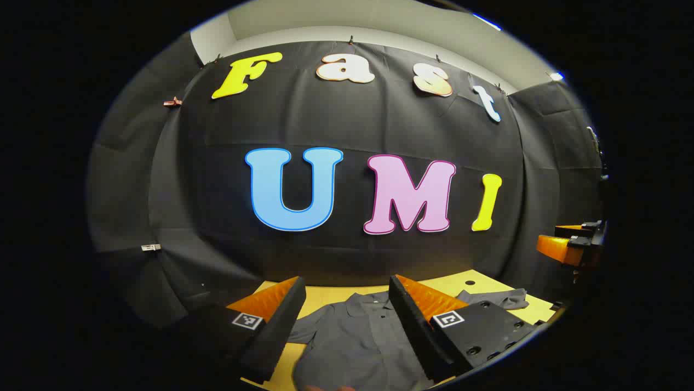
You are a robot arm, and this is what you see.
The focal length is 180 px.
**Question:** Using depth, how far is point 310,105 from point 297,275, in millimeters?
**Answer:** 776 mm

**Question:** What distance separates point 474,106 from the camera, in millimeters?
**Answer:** 618 mm

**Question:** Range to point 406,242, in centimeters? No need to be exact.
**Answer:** 64 cm

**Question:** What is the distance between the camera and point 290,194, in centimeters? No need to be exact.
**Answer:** 58 cm

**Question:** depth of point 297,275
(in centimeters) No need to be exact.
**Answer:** 66 cm

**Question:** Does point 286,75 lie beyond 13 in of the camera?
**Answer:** yes

